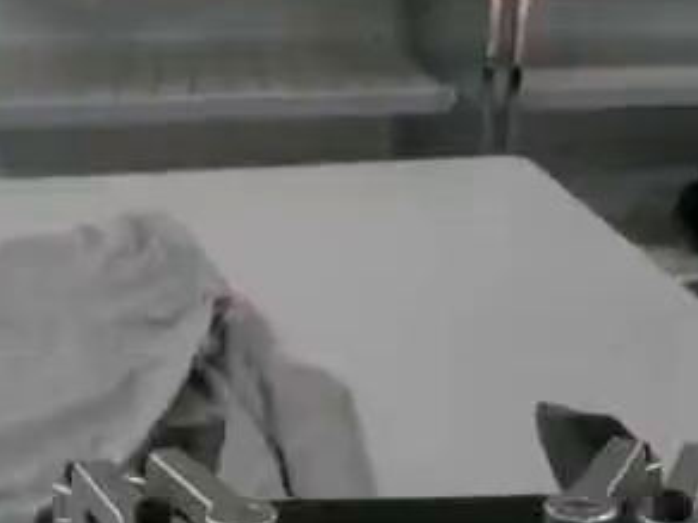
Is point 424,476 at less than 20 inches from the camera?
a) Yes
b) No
a
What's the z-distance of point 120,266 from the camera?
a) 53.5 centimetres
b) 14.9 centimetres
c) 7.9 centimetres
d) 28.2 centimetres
a
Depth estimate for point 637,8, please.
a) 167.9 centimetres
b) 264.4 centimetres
a
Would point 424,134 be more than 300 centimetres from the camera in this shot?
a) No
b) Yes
a
